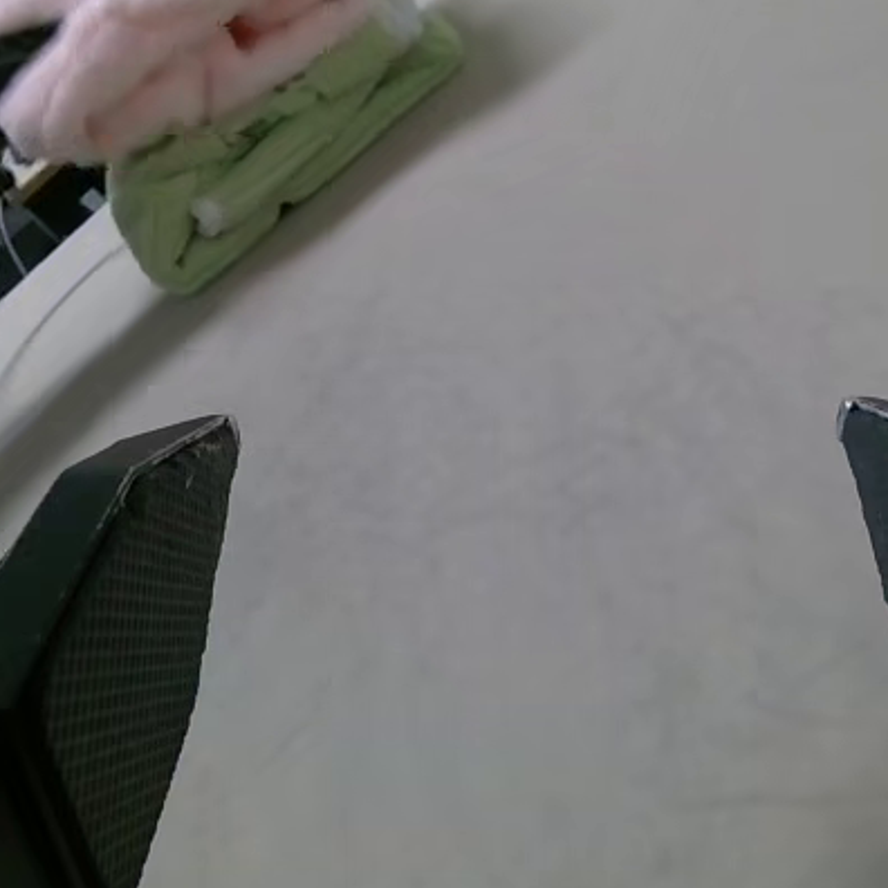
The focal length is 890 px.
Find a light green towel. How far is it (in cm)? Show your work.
Pixel: (254, 162)
Edge pixels: (129, 243), (460, 57)
Size in pixels = √((460 - 129)² + (243 - 57)²) = 380 px
Actual size ≈ 15.4 cm
Depth = focal length · actual size / size in pixels = 890 · 15.4 / 380 = 36.1 cm
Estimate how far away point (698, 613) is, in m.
0.139
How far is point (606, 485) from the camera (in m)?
0.169
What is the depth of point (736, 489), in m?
0.151
